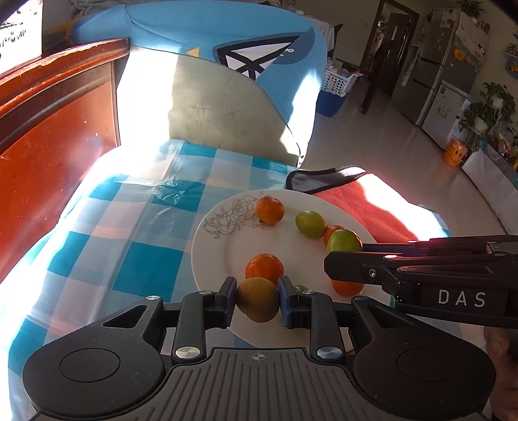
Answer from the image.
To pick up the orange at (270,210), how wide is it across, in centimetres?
3.2 cm.
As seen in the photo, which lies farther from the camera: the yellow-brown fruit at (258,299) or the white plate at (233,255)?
The white plate.
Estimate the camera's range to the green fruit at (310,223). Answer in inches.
9.8 in.
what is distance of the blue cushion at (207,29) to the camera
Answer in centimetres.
23.6 cm.
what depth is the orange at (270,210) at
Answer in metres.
0.253 m.
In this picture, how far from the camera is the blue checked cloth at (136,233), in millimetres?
226 mm.
